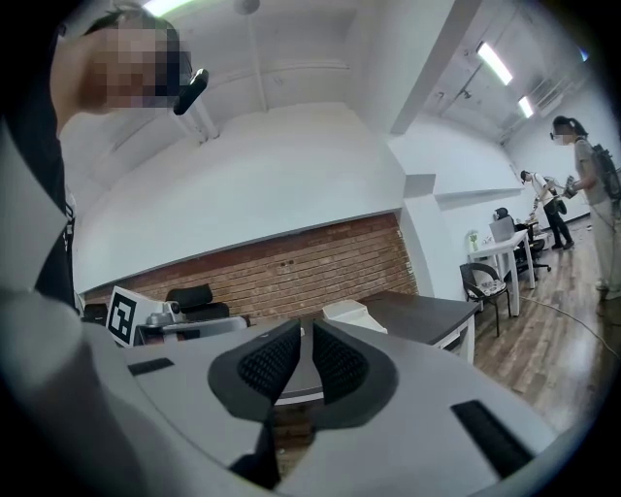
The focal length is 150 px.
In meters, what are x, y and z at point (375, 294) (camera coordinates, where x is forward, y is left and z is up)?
(1.154, -0.573, -0.403)

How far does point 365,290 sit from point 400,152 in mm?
1297

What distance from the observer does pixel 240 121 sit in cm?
141.4

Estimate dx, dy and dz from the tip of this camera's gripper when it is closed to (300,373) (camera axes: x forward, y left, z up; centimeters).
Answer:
(31.0, 2.1, -38.2)

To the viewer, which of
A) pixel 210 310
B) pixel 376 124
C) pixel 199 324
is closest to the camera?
pixel 199 324

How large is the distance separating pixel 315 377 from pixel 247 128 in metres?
2.198

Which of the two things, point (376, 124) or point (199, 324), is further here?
point (376, 124)

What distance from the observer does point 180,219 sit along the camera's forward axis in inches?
44.65

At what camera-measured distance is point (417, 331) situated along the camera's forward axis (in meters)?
0.453

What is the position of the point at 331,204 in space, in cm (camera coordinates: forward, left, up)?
(119.0, -19.0, 35.8)

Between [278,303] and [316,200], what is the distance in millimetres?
910

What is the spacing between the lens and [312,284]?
46.95 inches

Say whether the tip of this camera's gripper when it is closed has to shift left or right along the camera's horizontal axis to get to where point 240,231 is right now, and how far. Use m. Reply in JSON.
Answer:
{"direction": "left", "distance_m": 0.546}

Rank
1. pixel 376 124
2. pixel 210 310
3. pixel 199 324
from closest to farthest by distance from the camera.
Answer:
pixel 199 324 < pixel 210 310 < pixel 376 124

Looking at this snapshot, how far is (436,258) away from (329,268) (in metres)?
0.970

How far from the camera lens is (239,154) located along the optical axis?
128.9 centimetres

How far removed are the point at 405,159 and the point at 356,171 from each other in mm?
464

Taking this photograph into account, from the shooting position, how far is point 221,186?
120.7 centimetres

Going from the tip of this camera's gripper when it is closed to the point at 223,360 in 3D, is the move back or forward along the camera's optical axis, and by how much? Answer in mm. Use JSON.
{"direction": "back", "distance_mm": 53}

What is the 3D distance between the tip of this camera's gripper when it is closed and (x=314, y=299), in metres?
1.128

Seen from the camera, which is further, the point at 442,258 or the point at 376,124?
the point at 376,124

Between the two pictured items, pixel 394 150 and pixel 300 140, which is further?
pixel 300 140

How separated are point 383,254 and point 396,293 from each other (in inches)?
15.06

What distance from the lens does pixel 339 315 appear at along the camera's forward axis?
691 millimetres

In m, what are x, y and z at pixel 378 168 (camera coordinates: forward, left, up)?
(1.291, -0.706, 0.791)

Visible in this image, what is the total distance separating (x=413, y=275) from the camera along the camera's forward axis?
1.229 m

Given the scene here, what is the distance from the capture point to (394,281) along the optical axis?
121.1 centimetres
